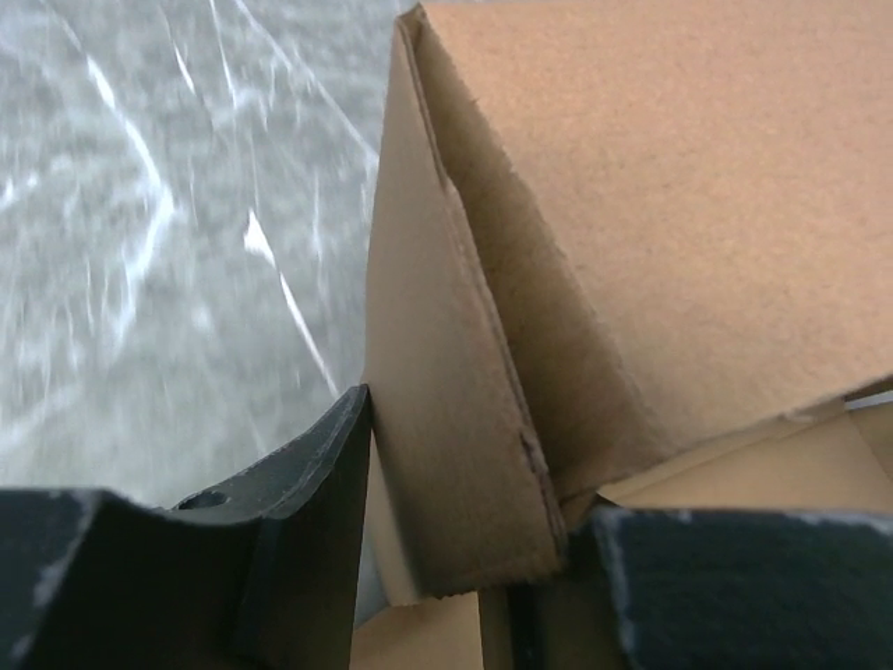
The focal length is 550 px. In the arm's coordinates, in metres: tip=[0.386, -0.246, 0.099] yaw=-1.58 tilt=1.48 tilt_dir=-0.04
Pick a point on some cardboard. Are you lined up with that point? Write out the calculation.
Cardboard: pixel (631, 250)
Going straight down, the gripper lands at: (423, 403)
Gap right in the image ≈ -0.008 m (as if seen from straight overhead; perspective puts the point's pixel right of the landing spot)
Gap up in the image ≈ -0.026 m (as if seen from straight overhead; perspective puts the point's pixel above the landing spot)
Image right, in the arm's axes = (cos(yaw), sin(yaw)) = (cos(-1.58), sin(-1.58)) = (-0.009, -1.000)
Image up, in the arm's axes = (-sin(yaw), cos(yaw)) = (1.000, -0.009)
Move = gap right × image right + gap up × image up = -0.008 × (-0.009, -1.000) + (-0.026) × (1.000, -0.009) = (-0.026, 0.008) m
Goal = tip + move = (0.386, -0.246) + (-0.026, 0.008) = (0.360, -0.238) m
Length of the move = √((-0.026)² + 0.008²) = 0.027 m
Lined up (within 0.02 m)? 0.027 ≥ 0.02, so no
